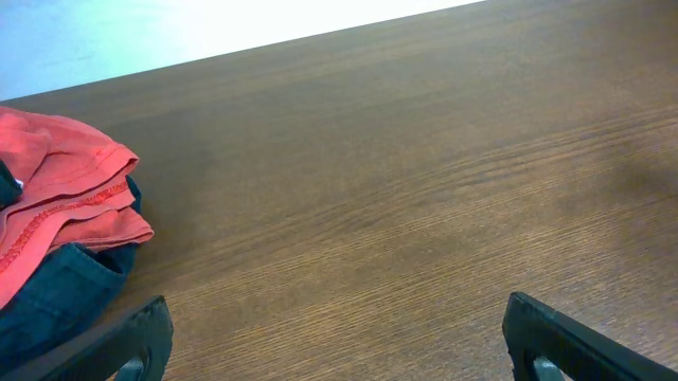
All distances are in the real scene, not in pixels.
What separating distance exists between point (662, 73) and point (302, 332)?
0.524 metres

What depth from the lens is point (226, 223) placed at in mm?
303

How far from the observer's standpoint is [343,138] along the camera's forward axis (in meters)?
0.378

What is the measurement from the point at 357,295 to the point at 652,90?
431 mm

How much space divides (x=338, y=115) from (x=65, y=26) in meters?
0.412

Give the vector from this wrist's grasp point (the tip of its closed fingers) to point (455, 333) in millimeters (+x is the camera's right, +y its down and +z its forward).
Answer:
(75, 59, 128)

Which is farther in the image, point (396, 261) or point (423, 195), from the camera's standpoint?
point (423, 195)

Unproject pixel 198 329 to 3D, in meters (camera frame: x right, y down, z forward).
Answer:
(-0.099, 0.096, 0.237)

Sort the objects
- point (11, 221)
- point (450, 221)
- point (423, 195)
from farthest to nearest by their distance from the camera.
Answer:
point (423, 195)
point (450, 221)
point (11, 221)

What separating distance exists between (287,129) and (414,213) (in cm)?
18.4

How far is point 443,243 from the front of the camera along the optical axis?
27.2cm

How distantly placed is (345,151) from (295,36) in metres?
0.322

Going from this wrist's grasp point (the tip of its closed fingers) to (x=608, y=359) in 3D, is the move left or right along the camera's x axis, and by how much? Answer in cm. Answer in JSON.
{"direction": "right", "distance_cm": 4.9}

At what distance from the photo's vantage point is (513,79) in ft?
1.437

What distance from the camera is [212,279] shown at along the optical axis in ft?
0.867

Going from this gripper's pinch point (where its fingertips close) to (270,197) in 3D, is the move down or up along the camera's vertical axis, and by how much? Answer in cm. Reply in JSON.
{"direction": "up", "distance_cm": 2.8}

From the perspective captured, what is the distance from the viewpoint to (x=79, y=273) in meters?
0.202

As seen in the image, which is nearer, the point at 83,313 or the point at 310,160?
the point at 83,313

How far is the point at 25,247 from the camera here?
0.191 m

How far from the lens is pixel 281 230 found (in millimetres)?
294

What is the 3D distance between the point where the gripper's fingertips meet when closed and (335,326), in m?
0.149

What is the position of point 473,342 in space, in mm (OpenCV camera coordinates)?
(84, 97, 218)

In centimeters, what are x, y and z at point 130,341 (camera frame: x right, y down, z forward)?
(-4.8, 3.4, 7.8)

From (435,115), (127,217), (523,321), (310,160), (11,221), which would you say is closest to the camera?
(523,321)

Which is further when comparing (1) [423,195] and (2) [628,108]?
(2) [628,108]

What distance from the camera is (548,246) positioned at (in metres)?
0.263

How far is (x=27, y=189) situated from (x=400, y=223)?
0.833ft
